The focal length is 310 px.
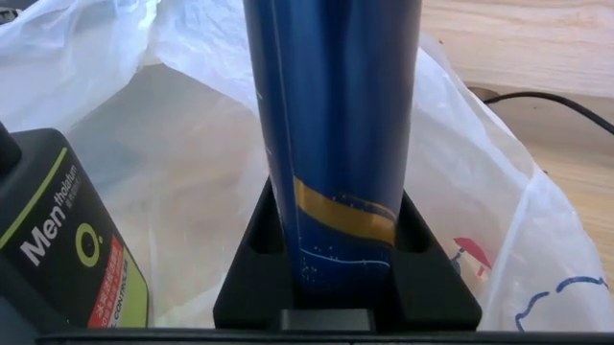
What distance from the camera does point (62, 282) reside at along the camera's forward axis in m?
0.095

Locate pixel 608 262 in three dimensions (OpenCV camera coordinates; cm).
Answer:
(16.1, 4.7, 16.3)

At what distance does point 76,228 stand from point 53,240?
11 millimetres

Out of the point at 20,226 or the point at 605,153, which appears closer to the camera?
the point at 20,226

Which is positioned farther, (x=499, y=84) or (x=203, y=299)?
(x=499, y=84)

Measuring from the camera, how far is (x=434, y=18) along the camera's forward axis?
34.6 centimetres

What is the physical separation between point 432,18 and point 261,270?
0.370 meters

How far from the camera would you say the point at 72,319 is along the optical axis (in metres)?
0.097

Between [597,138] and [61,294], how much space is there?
351mm

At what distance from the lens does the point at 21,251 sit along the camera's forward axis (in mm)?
82

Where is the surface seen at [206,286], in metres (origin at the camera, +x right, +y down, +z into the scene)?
(-0.048, 0.056, 0.155)

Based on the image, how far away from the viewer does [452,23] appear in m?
0.341

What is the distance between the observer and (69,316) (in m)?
0.096

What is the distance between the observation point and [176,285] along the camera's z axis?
0.522 feet

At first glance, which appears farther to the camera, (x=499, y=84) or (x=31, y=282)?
(x=499, y=84)

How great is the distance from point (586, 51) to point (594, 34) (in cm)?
1.6

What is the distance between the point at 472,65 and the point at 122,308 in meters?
0.399

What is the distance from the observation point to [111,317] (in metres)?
0.118

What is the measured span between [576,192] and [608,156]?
2.37 inches

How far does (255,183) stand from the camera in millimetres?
194

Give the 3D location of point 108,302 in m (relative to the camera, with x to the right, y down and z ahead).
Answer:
(-0.074, 0.049, 0.118)

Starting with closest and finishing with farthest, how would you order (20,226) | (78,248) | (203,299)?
(20,226)
(78,248)
(203,299)

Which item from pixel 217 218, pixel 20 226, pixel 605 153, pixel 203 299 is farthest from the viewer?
pixel 605 153
